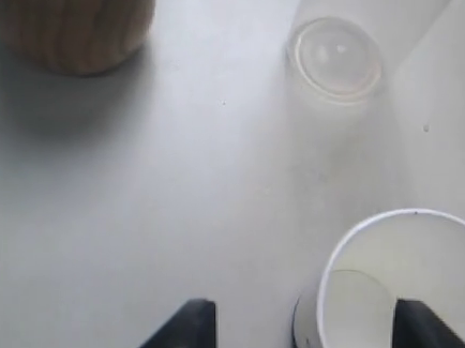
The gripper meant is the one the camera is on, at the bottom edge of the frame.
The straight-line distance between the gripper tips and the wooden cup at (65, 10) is 16.3 cm.
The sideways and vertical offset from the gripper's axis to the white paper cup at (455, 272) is 5.9 cm to the right and 2.9 cm down.
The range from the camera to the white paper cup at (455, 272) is 20.8 cm.
